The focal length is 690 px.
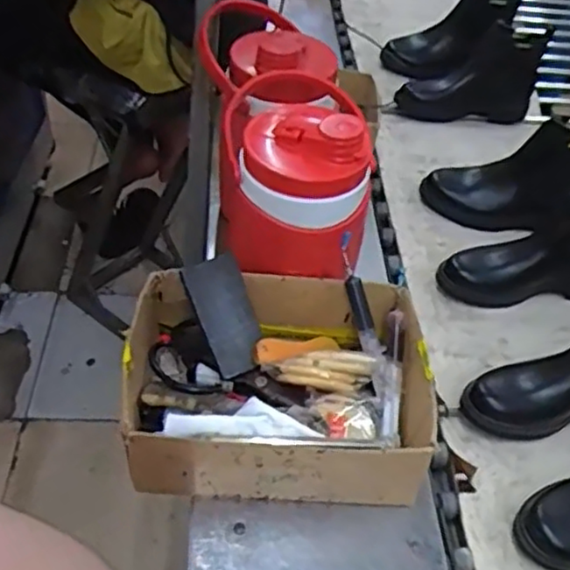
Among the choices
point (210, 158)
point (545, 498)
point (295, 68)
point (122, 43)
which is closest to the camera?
point (545, 498)

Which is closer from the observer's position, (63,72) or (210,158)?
(210,158)

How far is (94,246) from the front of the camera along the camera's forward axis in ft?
5.09

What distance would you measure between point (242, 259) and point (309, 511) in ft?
0.86

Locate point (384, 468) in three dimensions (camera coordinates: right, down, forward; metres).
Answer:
(0.086, 0.159, 0.592)

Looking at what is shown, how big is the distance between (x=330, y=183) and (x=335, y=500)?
11.67 inches

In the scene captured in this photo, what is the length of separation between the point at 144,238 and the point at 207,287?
3.776 feet

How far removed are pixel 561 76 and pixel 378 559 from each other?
1.12m

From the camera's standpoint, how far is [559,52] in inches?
56.98

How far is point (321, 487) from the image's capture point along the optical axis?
615 millimetres

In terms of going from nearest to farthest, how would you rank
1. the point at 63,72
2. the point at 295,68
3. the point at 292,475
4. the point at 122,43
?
the point at 292,475
the point at 295,68
the point at 122,43
the point at 63,72

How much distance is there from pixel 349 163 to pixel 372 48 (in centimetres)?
75.7

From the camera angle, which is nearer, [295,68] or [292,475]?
[292,475]

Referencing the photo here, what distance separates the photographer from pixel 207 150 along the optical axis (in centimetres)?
95.4

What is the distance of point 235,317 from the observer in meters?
0.68

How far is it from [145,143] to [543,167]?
74.1 cm

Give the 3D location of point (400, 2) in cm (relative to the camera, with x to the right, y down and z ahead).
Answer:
(24.7, -60.4, 146.8)

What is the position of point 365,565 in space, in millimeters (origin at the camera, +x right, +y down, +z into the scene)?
(72, 249, 610)

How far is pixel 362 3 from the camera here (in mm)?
1405

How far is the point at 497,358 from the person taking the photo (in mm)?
807

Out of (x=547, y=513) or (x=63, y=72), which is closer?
(x=547, y=513)

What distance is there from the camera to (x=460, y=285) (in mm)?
874

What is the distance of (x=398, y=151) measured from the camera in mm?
1076
